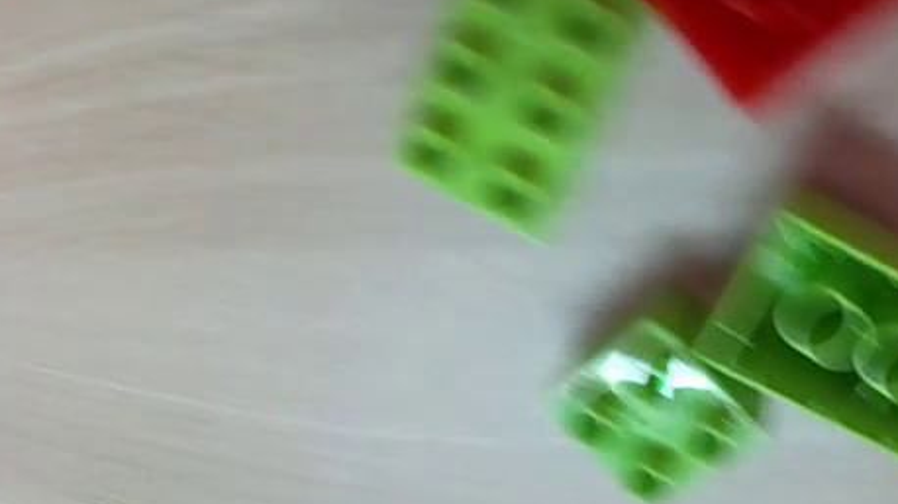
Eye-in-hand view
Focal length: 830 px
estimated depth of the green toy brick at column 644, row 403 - 5.9 in
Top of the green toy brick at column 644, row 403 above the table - 0.9 in
